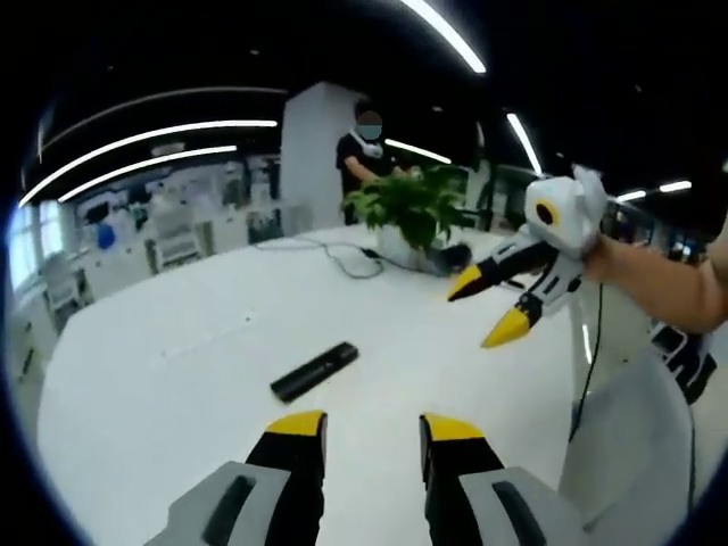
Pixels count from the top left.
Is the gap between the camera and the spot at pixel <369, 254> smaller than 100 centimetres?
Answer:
Yes.
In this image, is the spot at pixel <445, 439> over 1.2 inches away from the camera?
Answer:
Yes.
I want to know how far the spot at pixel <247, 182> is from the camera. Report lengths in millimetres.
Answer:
2892 millimetres.
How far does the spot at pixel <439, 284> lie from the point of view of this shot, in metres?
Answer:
0.652 metres.
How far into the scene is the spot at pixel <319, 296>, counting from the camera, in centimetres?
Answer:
56.2 centimetres.
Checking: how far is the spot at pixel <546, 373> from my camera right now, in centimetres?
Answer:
33.5 centimetres.
